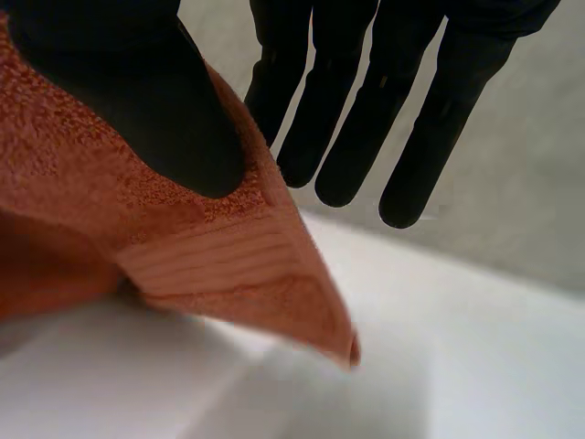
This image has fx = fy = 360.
The estimated depth of the white table at <439, 367> from the camera is twenty-three centimetres.
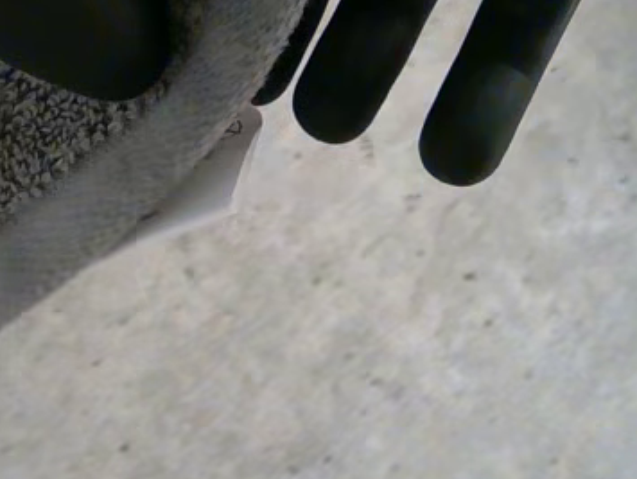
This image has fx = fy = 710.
The estimated depth of pixel <113, 452> from the camera is fifty-four centimetres.
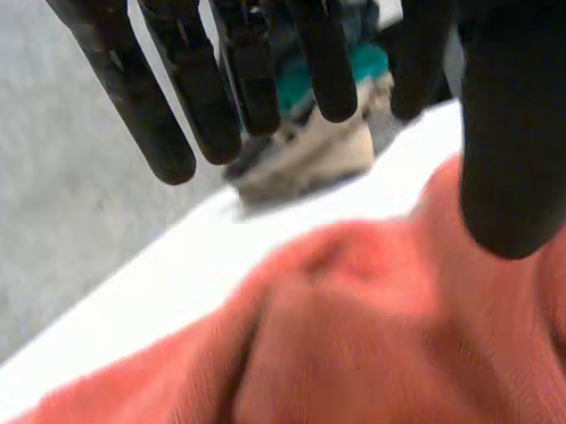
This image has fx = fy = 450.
The estimated depth of pixel <0, 101> from the camera is sixty-seven centimetres.
